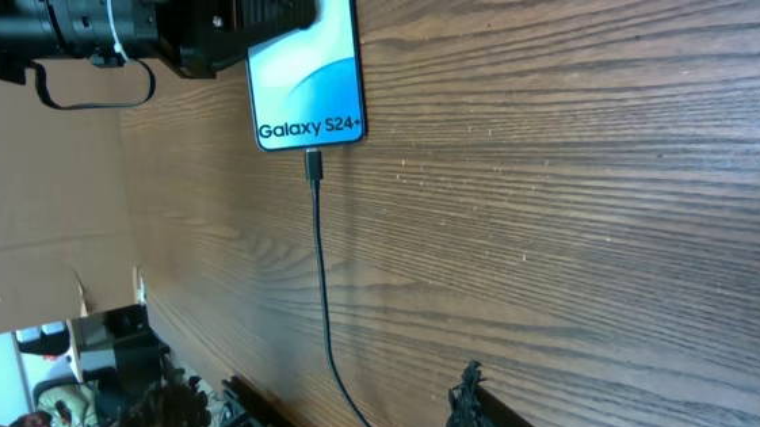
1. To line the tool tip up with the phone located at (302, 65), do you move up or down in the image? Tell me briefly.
Up, in its own frame.
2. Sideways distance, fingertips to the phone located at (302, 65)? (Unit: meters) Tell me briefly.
Roughly 0.019 m left.
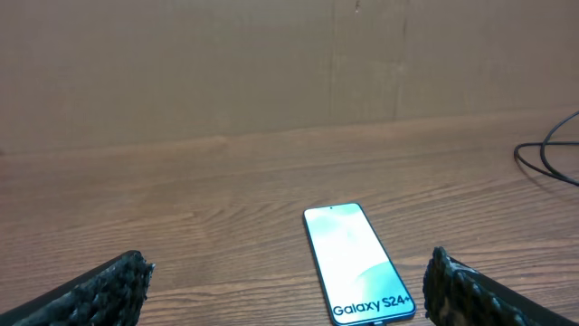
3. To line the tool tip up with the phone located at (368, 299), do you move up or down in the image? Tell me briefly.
Down, in its own frame.
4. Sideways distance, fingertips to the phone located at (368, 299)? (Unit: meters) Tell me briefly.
Roughly 0.070 m right.
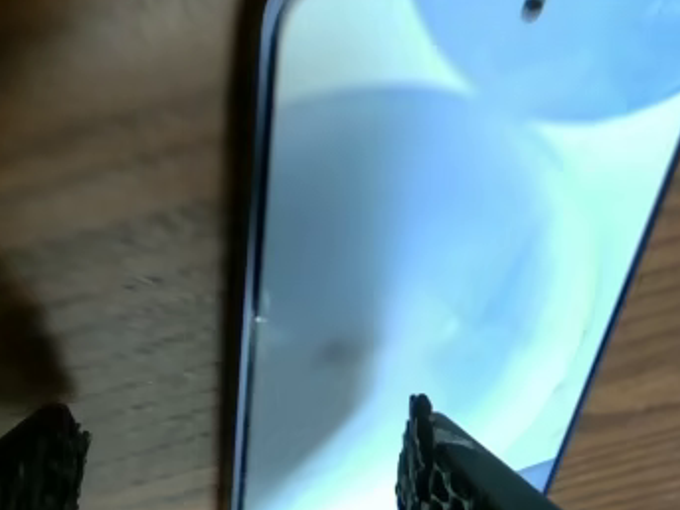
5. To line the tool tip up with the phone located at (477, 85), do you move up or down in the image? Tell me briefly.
Up, in its own frame.
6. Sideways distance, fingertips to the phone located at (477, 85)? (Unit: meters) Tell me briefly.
Roughly 0.032 m right.
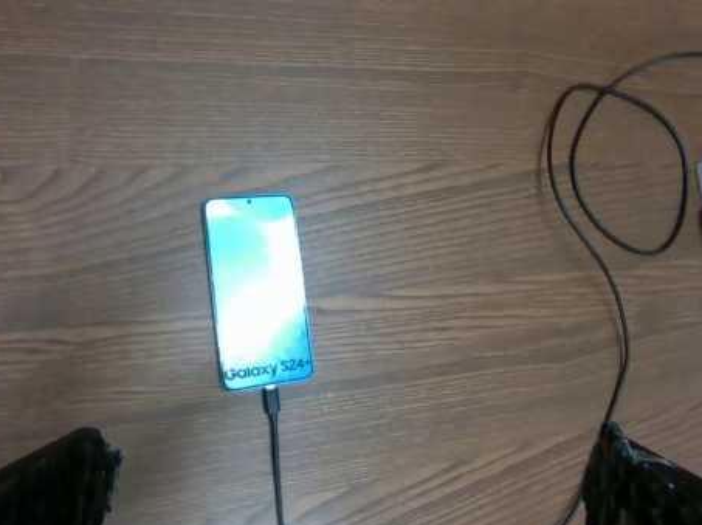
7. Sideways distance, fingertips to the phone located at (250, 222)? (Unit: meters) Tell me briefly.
Roughly 0.088 m left.
